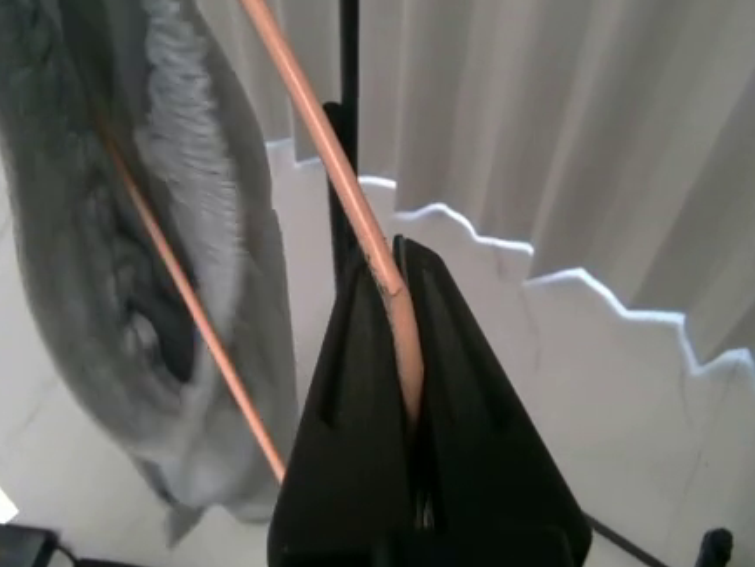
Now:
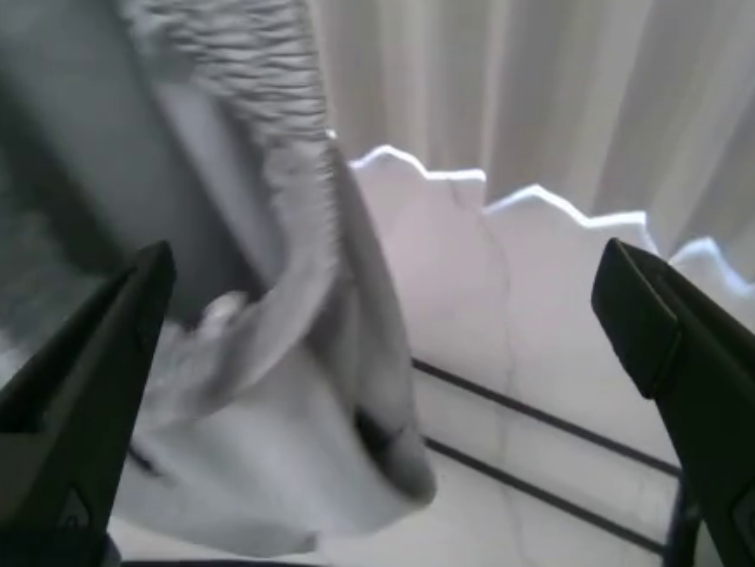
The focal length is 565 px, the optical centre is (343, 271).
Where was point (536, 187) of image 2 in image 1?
[580, 270]
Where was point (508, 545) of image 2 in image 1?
out of view
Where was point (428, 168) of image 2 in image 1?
[479, 232]
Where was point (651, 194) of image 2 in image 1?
[694, 300]
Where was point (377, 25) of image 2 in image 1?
[457, 90]
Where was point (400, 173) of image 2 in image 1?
[450, 231]
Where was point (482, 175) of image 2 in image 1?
[530, 249]
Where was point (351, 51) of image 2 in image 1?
[427, 110]
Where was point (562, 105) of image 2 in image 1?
[622, 197]
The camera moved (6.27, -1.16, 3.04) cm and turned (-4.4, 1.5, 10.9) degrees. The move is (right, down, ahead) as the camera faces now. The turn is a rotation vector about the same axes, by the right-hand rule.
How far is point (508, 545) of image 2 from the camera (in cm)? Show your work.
In image 1: out of view, so can't triangulate
Estimated depth ~ 98.7 cm
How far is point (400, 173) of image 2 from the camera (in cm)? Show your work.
In image 1: (450, 231)
Lens distortion: small
Without the rotation = (450, 231) rotated by (4.4, -1.5, -10.9) degrees = (422, 169)
Shift in x = 422 - 400 = 22 px
Pixels from centre = 422 - 343 = 79 px
Depth = (focal length * move right - pixels from centre * move ahead) / shift = (565 * 6.27 - 79 * 3.04) / 22 = (3542.55 - 240.16) / 22 = 3302.39 / 22 = 150.1 cm
